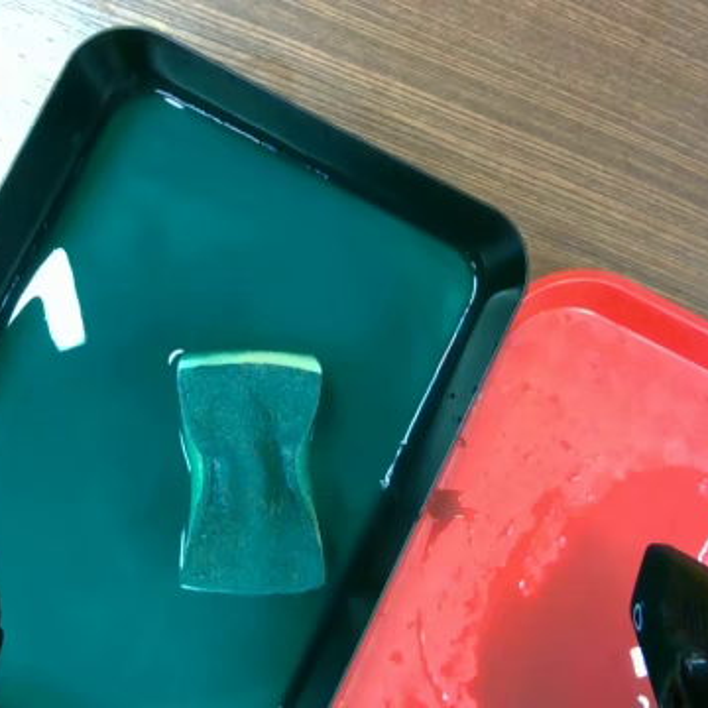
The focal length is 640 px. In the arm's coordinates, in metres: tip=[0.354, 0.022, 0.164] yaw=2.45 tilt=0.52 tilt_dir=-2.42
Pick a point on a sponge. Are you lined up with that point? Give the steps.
Sponge: pixel (252, 472)
Spot straight below the gripper: (280, 467)
Offset right in the picture ≈ -0.010 m
Offset up in the picture ≈ -0.002 m
Picture right, in the arm's axes = (cos(yaw), sin(yaw)) = (cos(2.45), sin(2.45)) = (-0.770, 0.638)
Picture up, in the arm's axes = (-sin(yaw), cos(yaw)) = (-0.638, -0.770)
Move = offset right × picture right + offset up × picture up = -0.010 × (-0.770, 0.638) + (-0.002) × (-0.638, -0.770) = (0.009, -0.005) m
Goal = tip + move = (0.354, 0.022) + (0.009, -0.005) = (0.363, 0.017) m
Length of the move = √(0.009² + (-0.005)²) = 0.010 m
Lined up (within 0.02 m)? 0.010 < 0.02, so yes
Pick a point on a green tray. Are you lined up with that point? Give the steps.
Green tray: pixel (142, 219)
Spot straight below the gripper: (280, 467)
Offset right in the picture ≈ -0.057 m
Offset up in the picture ≈ 0.099 m
Picture right, in the arm's axes = (cos(yaw), sin(yaw)) = (cos(2.45), sin(2.45)) = (-0.770, 0.638)
Picture up, in the arm's axes = (-sin(yaw), cos(yaw)) = (-0.638, -0.770)
Move = offset right × picture right + offset up × picture up = -0.057 × (-0.770, 0.638) + 0.099 × (-0.638, -0.770) = (-0.019, -0.113) m
Goal = tip + move = (0.354, 0.022) + (-0.019, -0.113) = (0.335, -0.091) m
Length of the move = √((-0.019)² + (-0.113)²) = 0.115 m
Lined up (within 0.02 m)? 0.115 ≥ 0.02, so no
